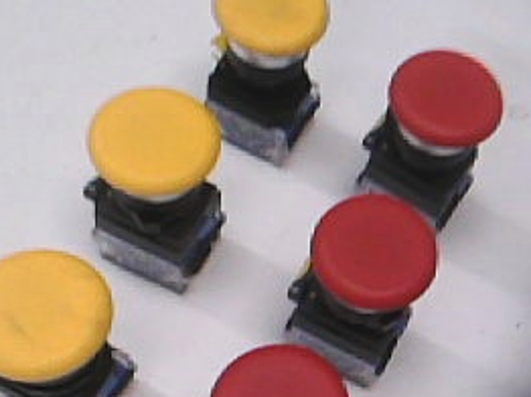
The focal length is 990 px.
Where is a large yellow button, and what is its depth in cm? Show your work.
Position in the image: (41, 308)
Endpoints: (38, 250), (38, 381)
Size in the image = 381 − 250 = 131 px
Real size ≈ 3.7 cm
Depth = focal length × real size ÷ size in the image = 990 × 3.7 ÷ 131 = 28.0 cm
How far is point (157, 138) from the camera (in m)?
0.29
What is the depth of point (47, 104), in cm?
37.5
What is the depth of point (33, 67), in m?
0.38
